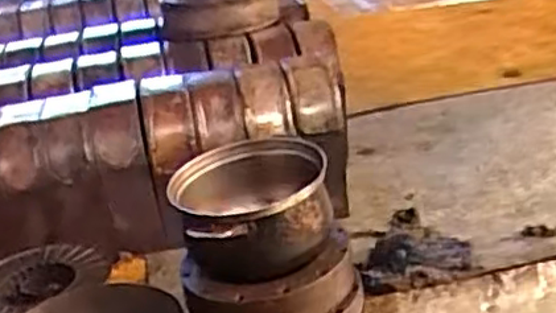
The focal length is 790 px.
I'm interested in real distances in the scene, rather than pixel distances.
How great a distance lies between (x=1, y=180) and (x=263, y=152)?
1.719 feet

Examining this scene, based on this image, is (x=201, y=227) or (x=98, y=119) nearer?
(x=201, y=227)

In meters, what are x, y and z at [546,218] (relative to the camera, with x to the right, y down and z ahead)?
(0.474, 0.111, 1.407)

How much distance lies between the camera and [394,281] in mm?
1177

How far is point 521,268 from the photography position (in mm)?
1201

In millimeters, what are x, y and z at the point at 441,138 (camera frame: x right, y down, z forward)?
(367, -40, 1791)

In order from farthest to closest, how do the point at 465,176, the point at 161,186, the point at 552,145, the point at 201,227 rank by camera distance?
the point at 552,145 → the point at 465,176 → the point at 161,186 → the point at 201,227

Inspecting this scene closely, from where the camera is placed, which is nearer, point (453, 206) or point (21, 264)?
point (21, 264)

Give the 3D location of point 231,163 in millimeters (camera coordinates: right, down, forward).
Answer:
(-66, 10, 1121)

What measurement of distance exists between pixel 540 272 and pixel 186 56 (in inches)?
39.29

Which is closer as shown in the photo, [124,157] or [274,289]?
[274,289]

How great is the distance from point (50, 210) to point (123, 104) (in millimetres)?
234

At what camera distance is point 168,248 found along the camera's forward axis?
1.41m

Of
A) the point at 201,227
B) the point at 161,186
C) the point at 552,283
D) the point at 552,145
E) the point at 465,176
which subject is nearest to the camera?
the point at 201,227

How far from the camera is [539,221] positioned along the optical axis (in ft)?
4.57

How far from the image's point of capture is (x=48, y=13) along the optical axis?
8.419 ft

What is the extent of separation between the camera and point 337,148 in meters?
1.38

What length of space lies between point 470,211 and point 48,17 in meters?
1.64

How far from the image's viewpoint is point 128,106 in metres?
1.43

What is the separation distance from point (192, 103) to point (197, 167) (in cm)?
34.7

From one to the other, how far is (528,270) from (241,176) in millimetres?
462

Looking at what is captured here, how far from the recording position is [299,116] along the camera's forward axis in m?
1.46

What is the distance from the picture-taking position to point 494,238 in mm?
1361
